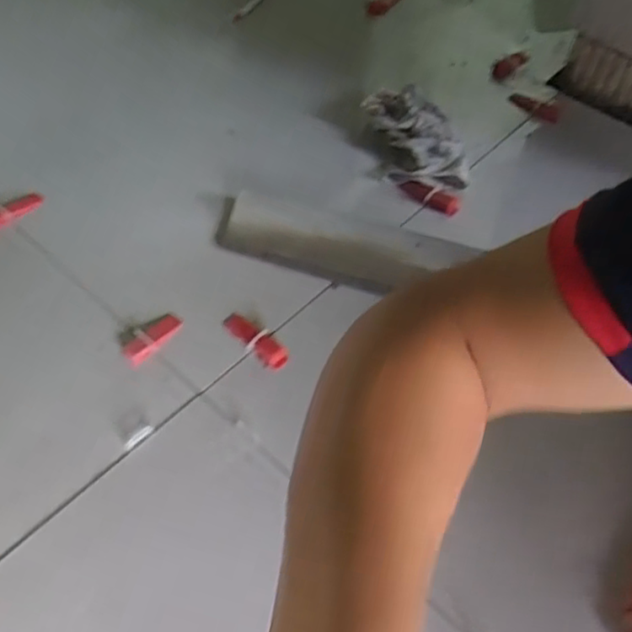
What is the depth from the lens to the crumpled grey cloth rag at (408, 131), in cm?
90.3
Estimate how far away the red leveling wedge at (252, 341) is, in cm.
71.9
